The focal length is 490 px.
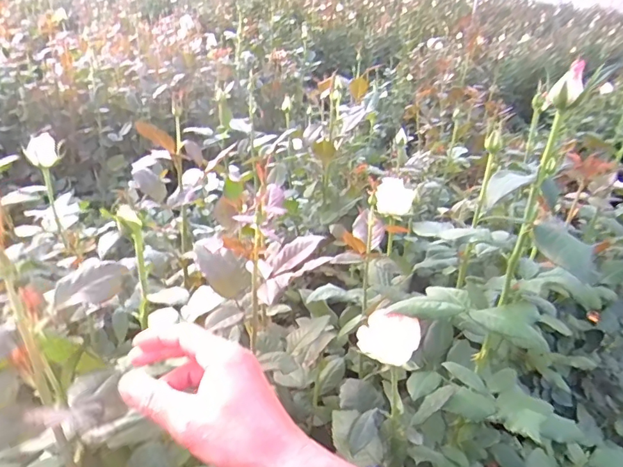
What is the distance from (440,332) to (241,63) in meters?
1.684

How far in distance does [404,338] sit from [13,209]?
0.791m

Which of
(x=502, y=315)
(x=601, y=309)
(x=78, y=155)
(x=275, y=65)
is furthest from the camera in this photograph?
(x=275, y=65)

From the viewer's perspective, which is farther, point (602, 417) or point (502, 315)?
point (602, 417)

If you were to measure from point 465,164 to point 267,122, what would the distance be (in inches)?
42.33

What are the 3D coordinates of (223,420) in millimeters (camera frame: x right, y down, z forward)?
(-57, 123, 327)

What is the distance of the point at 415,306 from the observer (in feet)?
1.542

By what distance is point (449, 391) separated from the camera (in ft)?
1.662

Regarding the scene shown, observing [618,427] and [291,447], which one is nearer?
[291,447]

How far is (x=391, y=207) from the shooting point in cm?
74.6

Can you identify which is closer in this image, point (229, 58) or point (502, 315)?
point (502, 315)

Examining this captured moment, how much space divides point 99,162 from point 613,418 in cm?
160.2

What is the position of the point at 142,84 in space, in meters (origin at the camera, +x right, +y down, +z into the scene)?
(-0.597, -0.529, 1.799)

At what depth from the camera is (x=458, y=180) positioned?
1.465 m

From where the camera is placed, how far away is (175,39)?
6.563ft

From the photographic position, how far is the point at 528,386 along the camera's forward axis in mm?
1052

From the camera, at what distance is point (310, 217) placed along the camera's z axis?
112.5 centimetres

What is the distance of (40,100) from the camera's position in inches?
62.33

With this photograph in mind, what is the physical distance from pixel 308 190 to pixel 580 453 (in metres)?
0.691

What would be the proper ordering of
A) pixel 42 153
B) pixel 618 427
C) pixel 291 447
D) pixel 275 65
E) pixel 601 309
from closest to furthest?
1. pixel 291 447
2. pixel 42 153
3. pixel 601 309
4. pixel 618 427
5. pixel 275 65

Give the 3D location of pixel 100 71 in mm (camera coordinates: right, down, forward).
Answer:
(-790, -610, 1924)

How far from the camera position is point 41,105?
61.43 inches

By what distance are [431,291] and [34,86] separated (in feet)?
5.046
